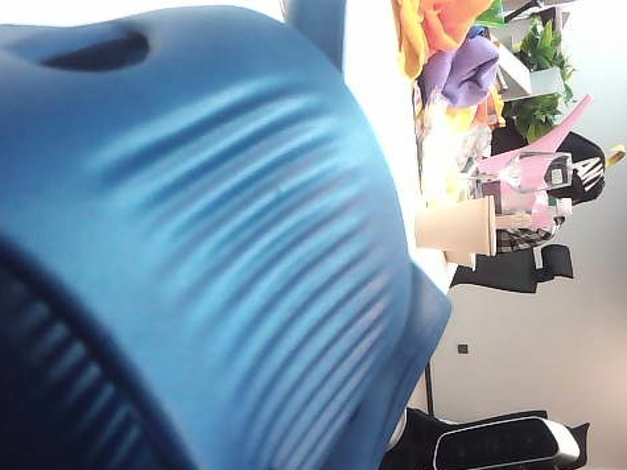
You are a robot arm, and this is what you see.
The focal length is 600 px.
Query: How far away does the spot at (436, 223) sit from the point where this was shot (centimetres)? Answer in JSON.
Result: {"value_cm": 80}
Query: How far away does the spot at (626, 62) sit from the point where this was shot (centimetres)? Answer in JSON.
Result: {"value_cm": 346}
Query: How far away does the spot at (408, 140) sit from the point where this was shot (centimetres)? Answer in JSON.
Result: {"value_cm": 78}
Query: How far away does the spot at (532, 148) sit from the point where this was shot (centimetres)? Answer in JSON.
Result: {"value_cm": 139}
